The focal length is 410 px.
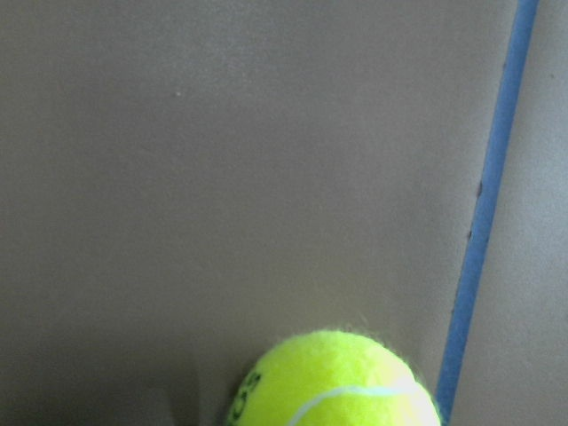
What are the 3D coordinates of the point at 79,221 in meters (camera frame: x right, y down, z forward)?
(-0.071, 0.003, 0.142)

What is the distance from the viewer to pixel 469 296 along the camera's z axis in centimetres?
18.1

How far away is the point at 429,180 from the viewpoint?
174 mm

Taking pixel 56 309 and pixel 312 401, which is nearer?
pixel 312 401

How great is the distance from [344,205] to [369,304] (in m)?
0.04

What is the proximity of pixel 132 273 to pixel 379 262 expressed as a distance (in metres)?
0.10

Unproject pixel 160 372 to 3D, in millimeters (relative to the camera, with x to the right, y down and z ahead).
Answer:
(-46, 59, 150)

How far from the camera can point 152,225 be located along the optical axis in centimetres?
14.8

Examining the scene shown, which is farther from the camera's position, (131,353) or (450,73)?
(450,73)

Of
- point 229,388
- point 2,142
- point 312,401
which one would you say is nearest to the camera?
point 312,401

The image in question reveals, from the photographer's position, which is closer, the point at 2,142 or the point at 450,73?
the point at 2,142

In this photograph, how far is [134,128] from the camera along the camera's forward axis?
14.5 centimetres

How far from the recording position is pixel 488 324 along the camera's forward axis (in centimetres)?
18.4

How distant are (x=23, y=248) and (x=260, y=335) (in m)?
0.09

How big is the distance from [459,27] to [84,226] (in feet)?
0.56

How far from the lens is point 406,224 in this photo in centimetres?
17.2

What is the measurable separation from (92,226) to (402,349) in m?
0.13

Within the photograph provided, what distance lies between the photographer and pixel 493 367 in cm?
18.5

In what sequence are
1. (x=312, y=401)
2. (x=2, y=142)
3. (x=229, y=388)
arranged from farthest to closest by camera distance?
(x=229, y=388) > (x=2, y=142) > (x=312, y=401)

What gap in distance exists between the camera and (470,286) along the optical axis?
0.18 metres

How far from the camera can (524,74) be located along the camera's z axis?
183 millimetres

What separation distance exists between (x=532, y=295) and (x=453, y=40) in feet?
0.39

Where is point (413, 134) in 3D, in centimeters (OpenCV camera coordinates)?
(5.3, -3.2, 17.1)
